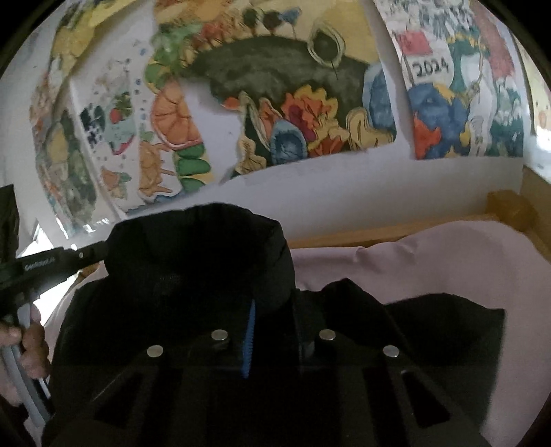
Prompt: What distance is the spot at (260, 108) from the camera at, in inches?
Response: 9.1 in

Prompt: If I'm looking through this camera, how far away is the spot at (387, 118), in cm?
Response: 20.1 cm

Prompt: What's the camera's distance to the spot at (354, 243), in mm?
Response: 243 mm

